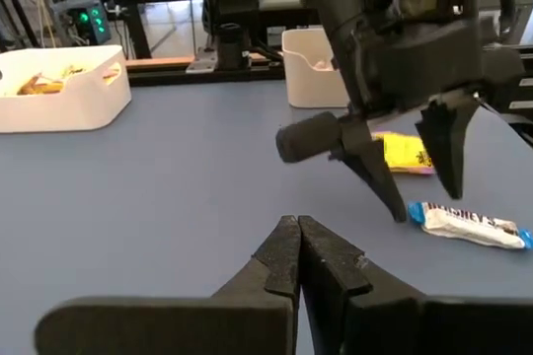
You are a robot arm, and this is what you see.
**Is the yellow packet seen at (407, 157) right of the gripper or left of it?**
right

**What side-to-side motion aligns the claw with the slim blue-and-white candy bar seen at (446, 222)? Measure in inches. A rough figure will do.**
5 right

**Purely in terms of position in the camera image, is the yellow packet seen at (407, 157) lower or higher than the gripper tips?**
higher

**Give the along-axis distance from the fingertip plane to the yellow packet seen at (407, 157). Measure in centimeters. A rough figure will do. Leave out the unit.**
22

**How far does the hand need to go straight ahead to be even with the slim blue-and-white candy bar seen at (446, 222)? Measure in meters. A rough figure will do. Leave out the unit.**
0.13

